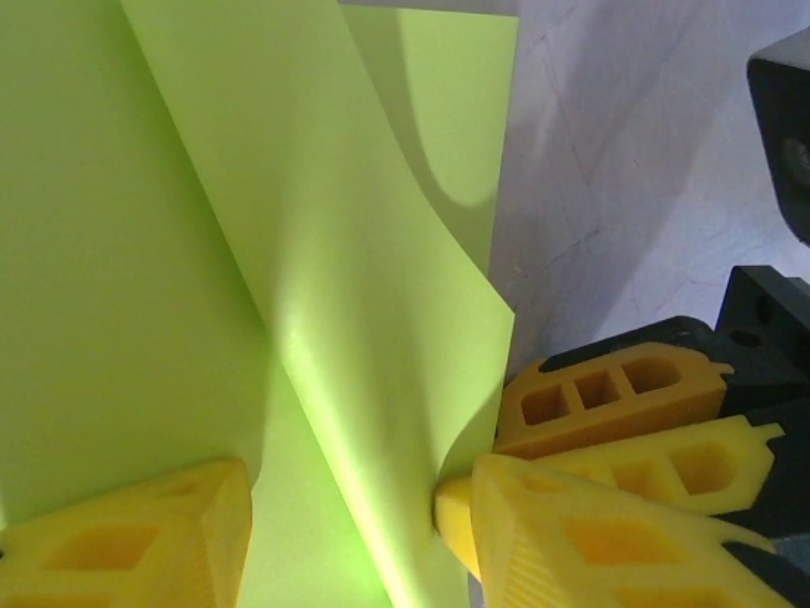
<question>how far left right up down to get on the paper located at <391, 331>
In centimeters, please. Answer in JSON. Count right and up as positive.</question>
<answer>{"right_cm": 0.5, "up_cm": 2.4}</answer>
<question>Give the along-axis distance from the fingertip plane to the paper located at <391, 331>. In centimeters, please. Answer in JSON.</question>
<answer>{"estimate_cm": 0.9}</answer>
